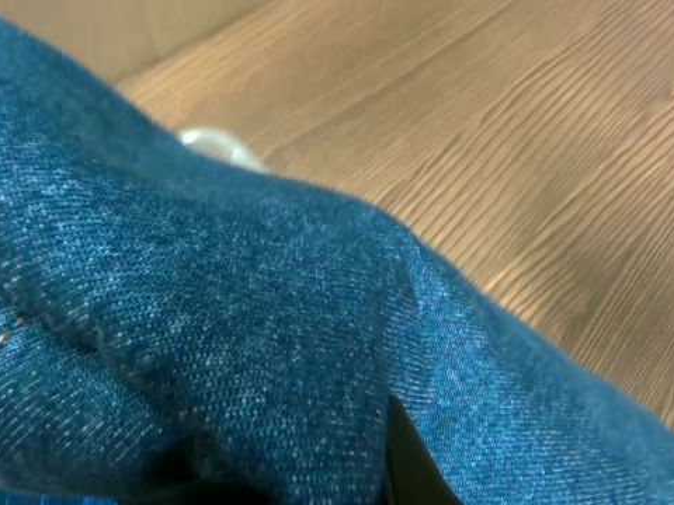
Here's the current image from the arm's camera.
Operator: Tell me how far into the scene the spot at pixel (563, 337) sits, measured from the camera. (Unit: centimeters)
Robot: Approximately 38.5 cm.
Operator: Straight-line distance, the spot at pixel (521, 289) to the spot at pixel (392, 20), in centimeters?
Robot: 33.3 cm or so.
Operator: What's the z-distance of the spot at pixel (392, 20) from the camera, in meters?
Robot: It's about 0.516 m away.
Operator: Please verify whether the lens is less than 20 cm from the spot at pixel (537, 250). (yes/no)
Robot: No
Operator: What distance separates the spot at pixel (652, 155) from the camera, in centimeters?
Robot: The spot at pixel (652, 155) sits about 48.0 cm away.
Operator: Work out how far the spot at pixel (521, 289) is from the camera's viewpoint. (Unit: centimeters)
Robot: Somewhere near 39.8 cm.
